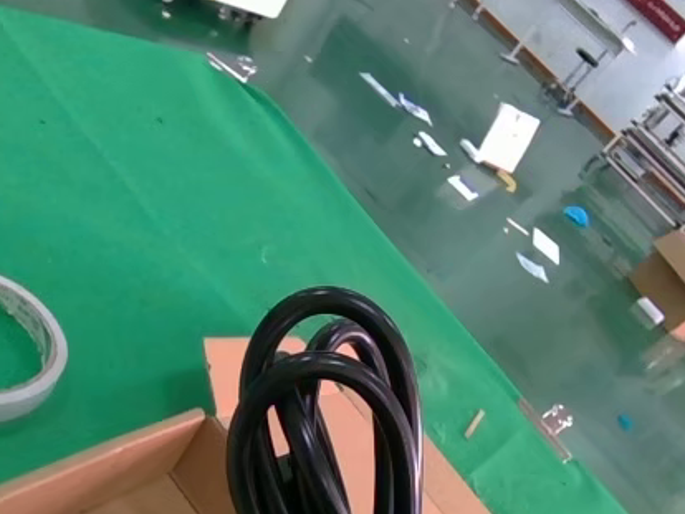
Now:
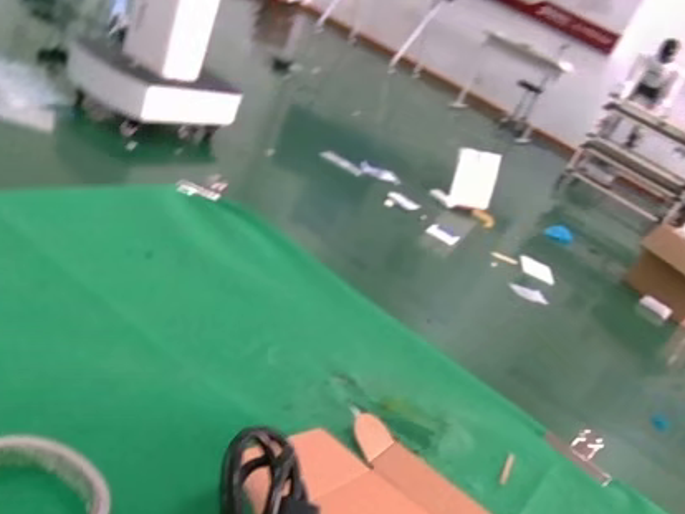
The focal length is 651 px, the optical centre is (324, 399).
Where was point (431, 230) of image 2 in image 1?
[452, 180]
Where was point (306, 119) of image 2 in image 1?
[354, 34]
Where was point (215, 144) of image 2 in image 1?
[255, 37]
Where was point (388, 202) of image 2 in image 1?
[416, 141]
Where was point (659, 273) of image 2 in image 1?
[663, 278]
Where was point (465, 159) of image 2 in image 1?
[504, 116]
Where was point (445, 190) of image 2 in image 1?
[476, 144]
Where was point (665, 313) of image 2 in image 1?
[658, 318]
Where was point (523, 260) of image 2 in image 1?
[536, 233]
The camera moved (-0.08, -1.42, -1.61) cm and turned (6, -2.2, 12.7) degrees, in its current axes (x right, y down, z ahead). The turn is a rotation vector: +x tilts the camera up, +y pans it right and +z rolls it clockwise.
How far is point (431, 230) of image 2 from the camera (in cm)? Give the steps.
Same point in image 1: (452, 180)
Lens distortion: small
With the camera's turn undone = (452, 180) rotated by (-6, 2.2, -12.7) degrees = (431, 227)
Shift in y = 227 - 230 = -3 px, too small to triangulate
Depth by eye: about 352.8 cm
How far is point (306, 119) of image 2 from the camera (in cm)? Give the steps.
Same point in image 1: (354, 34)
Lens distortion: small
With the camera's turn undone = (354, 34) rotated by (-6, 2.2, -12.7) degrees = (307, 118)
Shift in x = 307 - 306 = 1 px, too small to triangulate
Depth by eye: about 424.6 cm
